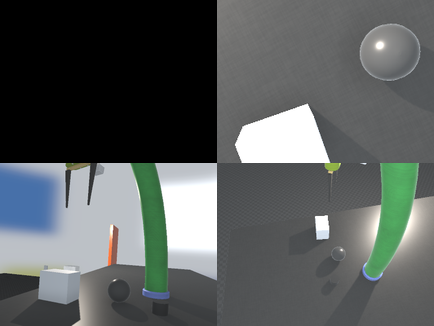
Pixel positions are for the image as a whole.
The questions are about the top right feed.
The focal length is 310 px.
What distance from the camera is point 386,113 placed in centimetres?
43.2

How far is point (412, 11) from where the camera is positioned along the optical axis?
42.1 cm

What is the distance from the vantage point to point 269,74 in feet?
1.32

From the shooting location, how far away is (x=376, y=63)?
0.36m

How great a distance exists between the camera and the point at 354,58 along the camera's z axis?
417 millimetres

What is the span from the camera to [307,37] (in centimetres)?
40.4
